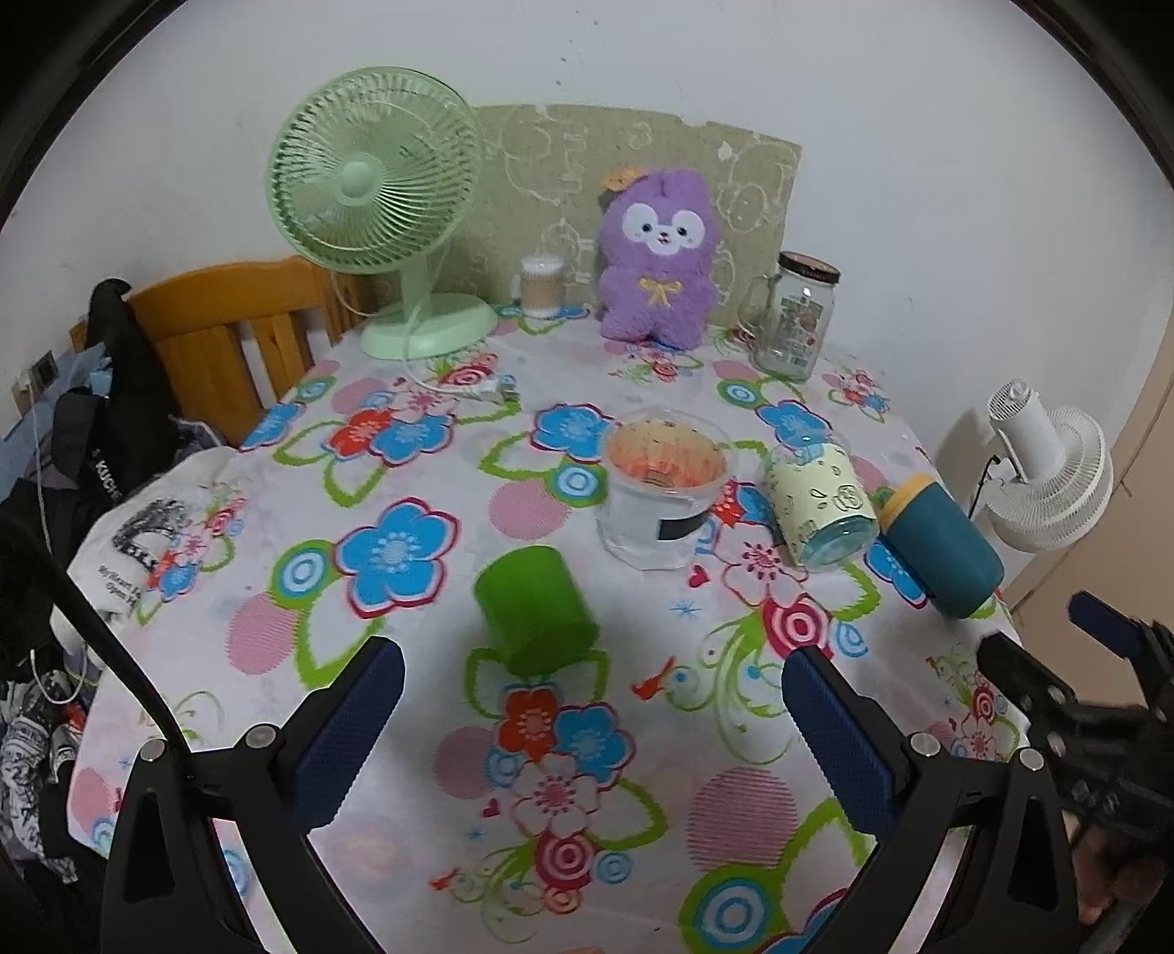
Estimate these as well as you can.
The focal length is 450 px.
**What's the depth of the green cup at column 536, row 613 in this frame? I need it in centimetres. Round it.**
approximately 20 cm

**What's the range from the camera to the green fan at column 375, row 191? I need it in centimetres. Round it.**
approximately 28 cm

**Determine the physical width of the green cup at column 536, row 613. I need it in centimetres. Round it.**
approximately 5 cm

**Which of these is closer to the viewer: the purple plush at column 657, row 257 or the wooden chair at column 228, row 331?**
the purple plush

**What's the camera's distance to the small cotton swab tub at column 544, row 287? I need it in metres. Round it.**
approximately 0.52 m

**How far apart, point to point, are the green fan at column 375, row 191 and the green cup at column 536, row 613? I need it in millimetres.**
approximately 372 mm

